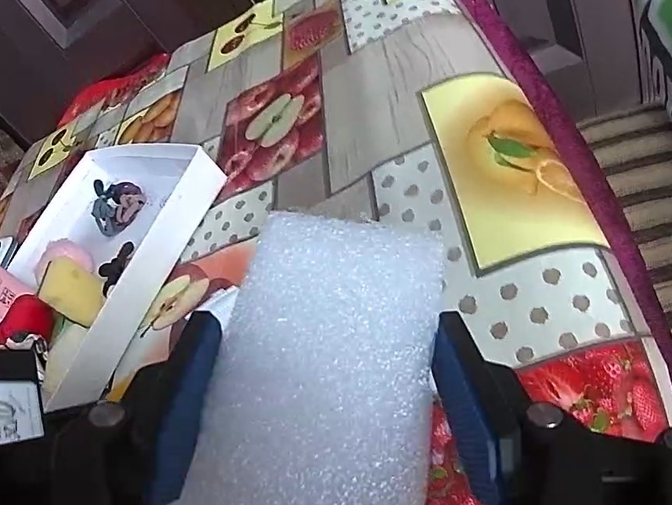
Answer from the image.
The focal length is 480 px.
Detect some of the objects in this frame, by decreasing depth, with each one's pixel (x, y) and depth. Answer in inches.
- gray figurine: [115, 207], 17.7 in
- yellow sponge: [74, 292], 14.4 in

